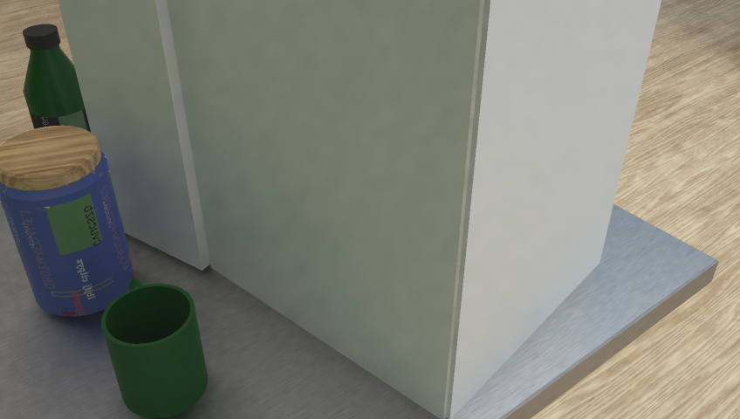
Point (469, 109) — depth in centimeters? -> Approx. 39.5 cm.
If you stretched a string from the mug @ (162, 363) straight to point (139, 59), how long would it be in centimeters? -> Approx. 23.6 cm.
Estimate the distance from the camera to the mug @ (162, 363). I need it in centimeters. -> Approx. 51.7 cm.
depth of point (418, 351) relative to point (407, 73), how much more
I need it in centimeters. -> Approx. 11.3 cm.
Please estimate how far point (699, 164) lies from the jar @ (65, 219). I need it in centimeters. -> Approx. 185.0 cm.
In this picture, how far from the camera is the jar @ (65, 219) in centimeters? -> Approx. 57.2 cm.
Are the camera and point (699, 164) more than 100 cm apart? Reply YES or NO. -> YES.
Give me the range from the camera to point (139, 59). I need it in centimeters. -> Approx. 57.7 cm.
